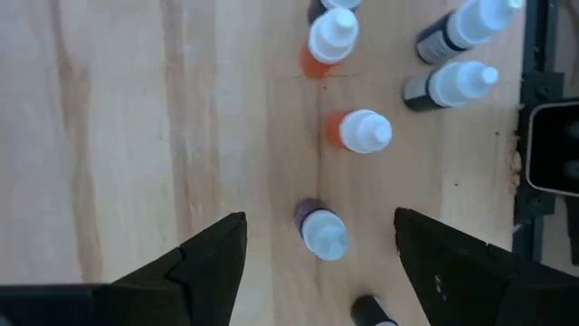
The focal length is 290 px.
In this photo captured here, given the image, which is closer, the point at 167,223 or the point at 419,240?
the point at 419,240

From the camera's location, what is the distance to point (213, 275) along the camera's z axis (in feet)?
0.237

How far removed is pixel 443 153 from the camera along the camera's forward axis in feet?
0.511

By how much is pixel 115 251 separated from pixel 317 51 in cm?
13.3

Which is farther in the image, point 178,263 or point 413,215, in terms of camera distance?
point 413,215

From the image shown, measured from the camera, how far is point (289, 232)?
0.151 metres

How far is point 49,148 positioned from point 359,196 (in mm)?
151

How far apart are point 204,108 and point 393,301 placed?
0.143m

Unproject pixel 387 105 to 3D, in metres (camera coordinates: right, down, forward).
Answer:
(0.049, -0.031, 0.150)

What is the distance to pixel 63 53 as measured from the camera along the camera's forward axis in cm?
13.1

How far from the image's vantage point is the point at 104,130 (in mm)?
136

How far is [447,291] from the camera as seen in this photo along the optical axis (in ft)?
0.246

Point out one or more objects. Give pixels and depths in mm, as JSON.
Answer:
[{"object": "purple bottle", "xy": [322, 230], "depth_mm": 115}]

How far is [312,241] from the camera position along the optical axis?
11.5 cm

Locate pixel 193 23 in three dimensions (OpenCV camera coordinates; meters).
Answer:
(-0.046, -0.067, 0.136)

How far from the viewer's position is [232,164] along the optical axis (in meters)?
0.144

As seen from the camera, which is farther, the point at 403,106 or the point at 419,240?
the point at 403,106
